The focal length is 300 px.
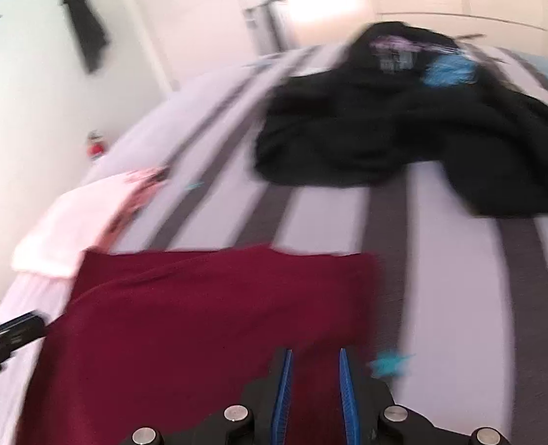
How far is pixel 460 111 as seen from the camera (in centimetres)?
19.1

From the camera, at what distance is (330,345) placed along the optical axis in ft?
0.462

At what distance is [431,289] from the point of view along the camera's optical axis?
0.151 metres

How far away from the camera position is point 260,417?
7.0 centimetres

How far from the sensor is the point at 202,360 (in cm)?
15.5

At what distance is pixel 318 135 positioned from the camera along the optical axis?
0.284m

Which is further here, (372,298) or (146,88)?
(146,88)

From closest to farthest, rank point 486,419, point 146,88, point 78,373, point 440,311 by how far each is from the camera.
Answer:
1. point 486,419
2. point 440,311
3. point 78,373
4. point 146,88

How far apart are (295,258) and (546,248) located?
17.1cm

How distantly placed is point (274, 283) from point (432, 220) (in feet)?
0.381

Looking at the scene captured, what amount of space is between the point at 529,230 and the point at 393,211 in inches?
4.03

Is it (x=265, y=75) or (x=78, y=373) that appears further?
(x=265, y=75)

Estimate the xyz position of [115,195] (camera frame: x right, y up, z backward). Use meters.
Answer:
(-0.199, 0.041, -0.345)

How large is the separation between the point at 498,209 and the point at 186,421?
235 mm

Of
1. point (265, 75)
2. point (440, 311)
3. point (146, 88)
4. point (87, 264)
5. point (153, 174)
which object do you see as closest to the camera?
point (440, 311)

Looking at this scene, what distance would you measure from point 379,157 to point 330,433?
209 millimetres

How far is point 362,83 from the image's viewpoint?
0.344 m

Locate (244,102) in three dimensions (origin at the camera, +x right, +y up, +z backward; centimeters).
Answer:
(-5.4, 20.7, -49.1)

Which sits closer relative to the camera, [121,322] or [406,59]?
[121,322]

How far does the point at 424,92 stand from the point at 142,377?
0.308 meters

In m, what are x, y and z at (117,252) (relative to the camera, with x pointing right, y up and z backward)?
(-0.163, -0.024, -0.285)

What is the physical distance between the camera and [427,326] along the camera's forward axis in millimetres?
137

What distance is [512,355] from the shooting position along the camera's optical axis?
0.106 m
